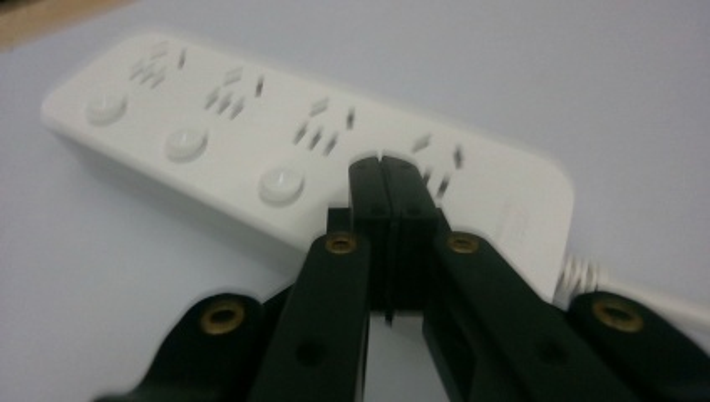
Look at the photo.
Relative to the camera, pixel (630,91) is deeper than the power strip seen at (285,143) by 5.2 cm.
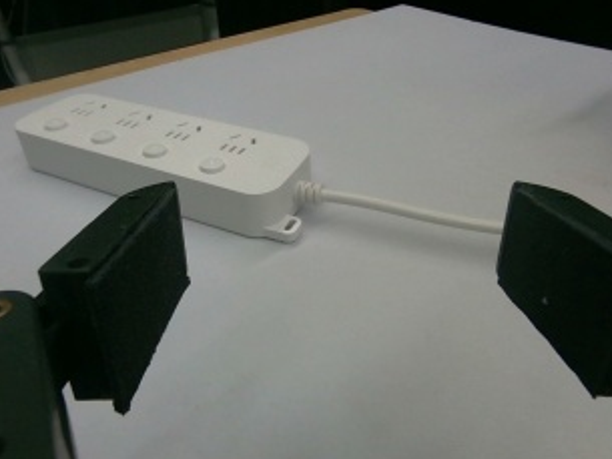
Relative to the camera, the power strip seen at (161,157) is deeper than pixel (67,289) by 19.8 cm.
